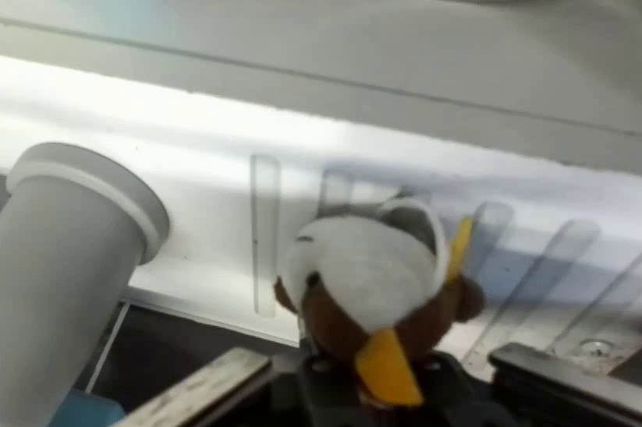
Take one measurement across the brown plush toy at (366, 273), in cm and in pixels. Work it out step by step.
Actual size ≈ 4.3 cm
Edges: (300, 231), (449, 327)
Size in the image = sqrt((449 - 300)^2 + (327 - 231)^2) = 177 px
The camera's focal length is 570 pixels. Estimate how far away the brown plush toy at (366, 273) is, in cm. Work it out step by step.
Depth = focal length * actual size / size in the image = 570 * 4.3 / 177 = 13.8 cm
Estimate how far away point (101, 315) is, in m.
0.163
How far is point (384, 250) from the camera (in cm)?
13.5
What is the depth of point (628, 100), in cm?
12.6
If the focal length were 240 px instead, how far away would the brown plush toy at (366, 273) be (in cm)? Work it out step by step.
Depth = focal length * actual size / size in the image = 240 * 4.3 / 177 = 5.8 cm
